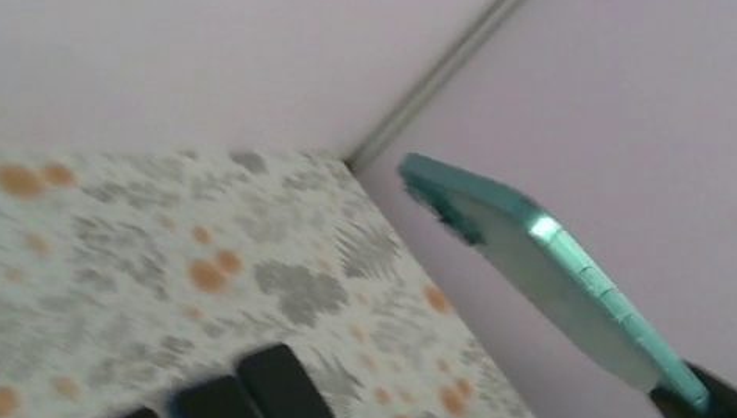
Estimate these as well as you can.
Input: Which of the two, pixel (380, 189) or the phone near (557, 276), is further from the camera? Reply in plain English.
Output: Looks like pixel (380, 189).
Input: Need depth of pixel (363, 109) from the camera. Reply in plain English.
Output: It's roughly 964 mm from the lens.
Input: Between the phone near (557, 276) and pixel (108, 181), what's the distance? Reply in plain English.
Output: About 562 mm, straight-line.
Input: how far away is pixel (357, 136) from pixel (371, 99)
Reply in plain English.
Output: Close to 92 mm.
Input: how far away is pixel (108, 181) from the camera in this shot
Reply in plain English.
Output: It's roughly 661 mm from the lens.
Input: Say the depth of pixel (340, 145). Reply in plain English.
Output: Somewhere near 1021 mm.
